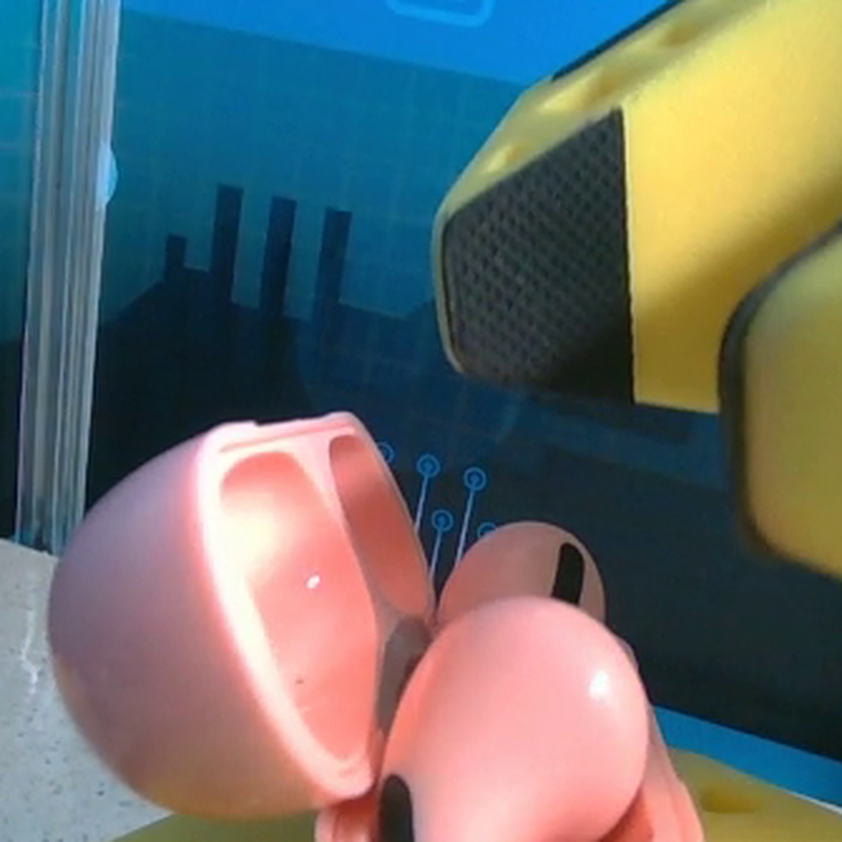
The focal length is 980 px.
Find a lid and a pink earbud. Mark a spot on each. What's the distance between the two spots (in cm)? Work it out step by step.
Lid: pixel (162, 601), depth ≈ 5.1 cm
Pink earbud: pixel (513, 755), depth ≈ 5.2 cm
Offset across the image ≈ 2.0 cm
Depth offset = 5.2 − 5.1 = 0.1 cm
Straight-line distance = √(offset across the image² + depth offset²) = √(2.0² + 0.1²) = 2.0 cm
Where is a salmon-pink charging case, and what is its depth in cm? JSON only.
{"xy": [229, 596], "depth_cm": 5.0}
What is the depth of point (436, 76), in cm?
65.8
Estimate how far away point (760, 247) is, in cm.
10.2
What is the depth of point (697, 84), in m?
0.09
